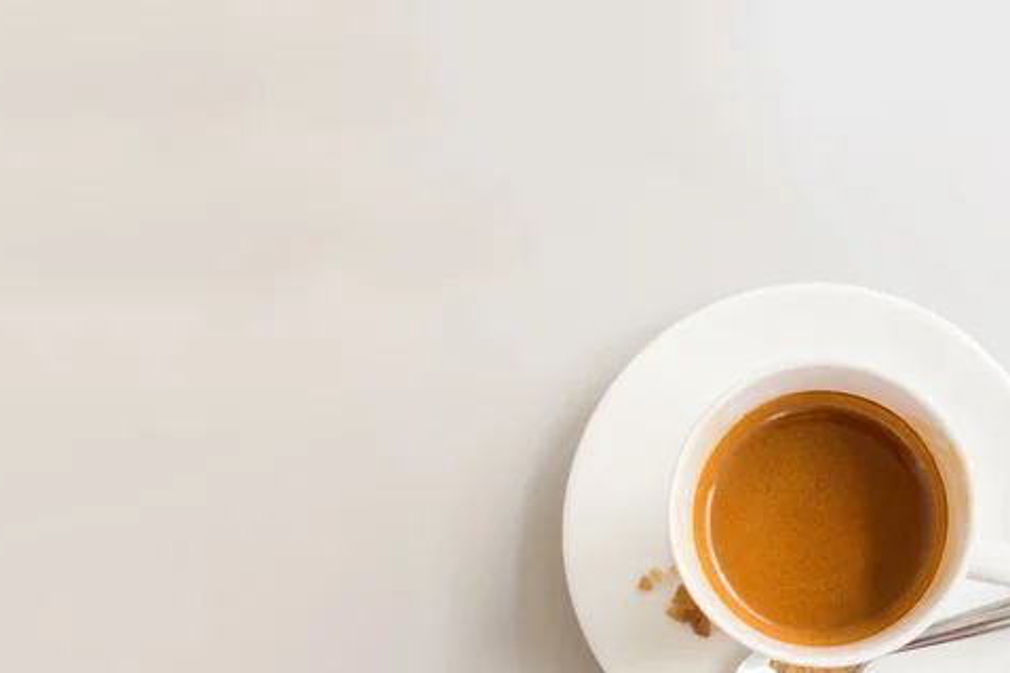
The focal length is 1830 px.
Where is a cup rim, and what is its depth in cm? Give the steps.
Pixel: (741, 625)
Edges: (736, 382), (848, 663)
Size in pixels = √((848 - 736)² + (663 - 382)²) = 302 px
Physical size ≈ 7.7 cm
Depth = focal length · physical size / size in pixels = 1830 · 7.7 / 302 = 46.7 cm
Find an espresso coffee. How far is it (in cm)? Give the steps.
Pixel: (821, 517)
Edges: (726, 604), (916, 433)
Size in pixels = √((916 - 726)² + (604 - 433)²) = 256 px
Physical size ≈ 7.2 cm
Depth = focal length · physical size / size in pixels = 1830 · 7.2 / 256 = 51.5 cm
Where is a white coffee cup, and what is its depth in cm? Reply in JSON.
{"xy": [956, 482], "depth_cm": 48.1}
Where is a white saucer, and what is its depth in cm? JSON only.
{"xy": [639, 534], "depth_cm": 52.6}
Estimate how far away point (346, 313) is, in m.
0.586
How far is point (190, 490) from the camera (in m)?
0.585
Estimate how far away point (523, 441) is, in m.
0.570
